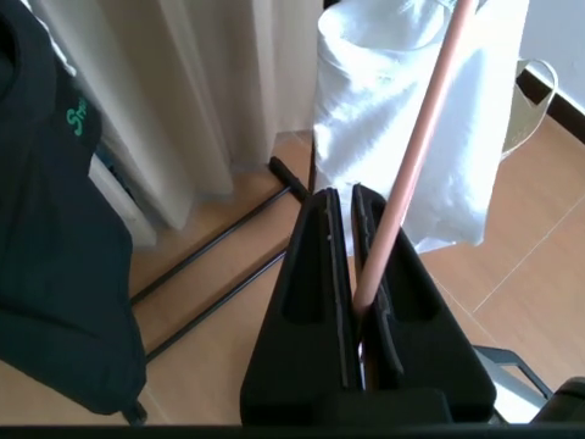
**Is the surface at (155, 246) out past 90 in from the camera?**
no

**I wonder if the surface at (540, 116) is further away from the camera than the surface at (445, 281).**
no

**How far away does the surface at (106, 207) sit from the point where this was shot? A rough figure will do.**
about 22 in

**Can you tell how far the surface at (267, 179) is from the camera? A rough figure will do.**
about 53 in

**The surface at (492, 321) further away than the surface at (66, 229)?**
yes

